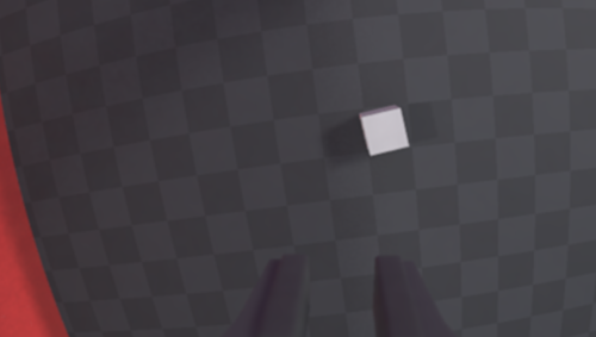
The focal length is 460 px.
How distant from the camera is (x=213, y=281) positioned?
17.85 inches

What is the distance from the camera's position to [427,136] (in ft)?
1.335

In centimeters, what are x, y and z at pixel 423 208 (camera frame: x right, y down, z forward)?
(11.8, 3.8, 42.2)

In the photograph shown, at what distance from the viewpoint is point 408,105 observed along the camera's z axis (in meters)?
0.402

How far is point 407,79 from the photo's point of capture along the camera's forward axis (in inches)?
15.64

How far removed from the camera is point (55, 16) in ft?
1.333

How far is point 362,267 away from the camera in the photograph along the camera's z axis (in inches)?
17.27

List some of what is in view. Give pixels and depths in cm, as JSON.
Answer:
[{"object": "block", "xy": [384, 130], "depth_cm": 37.6}]

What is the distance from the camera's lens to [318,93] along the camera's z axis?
0.406 meters

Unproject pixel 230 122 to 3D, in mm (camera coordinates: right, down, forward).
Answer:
(-61, -42, 417)

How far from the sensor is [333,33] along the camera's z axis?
394mm
